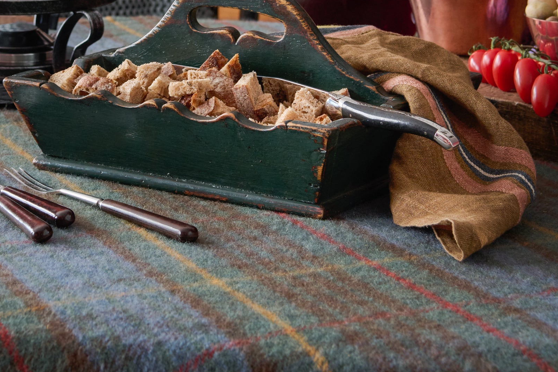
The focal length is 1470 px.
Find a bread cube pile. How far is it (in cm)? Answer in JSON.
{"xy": [199, 90], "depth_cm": 141.1}
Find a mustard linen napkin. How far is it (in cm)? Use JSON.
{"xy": [430, 169], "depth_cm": 138.5}
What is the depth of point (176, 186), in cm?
139.0
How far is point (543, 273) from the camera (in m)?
1.261
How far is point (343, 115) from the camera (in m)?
1.355
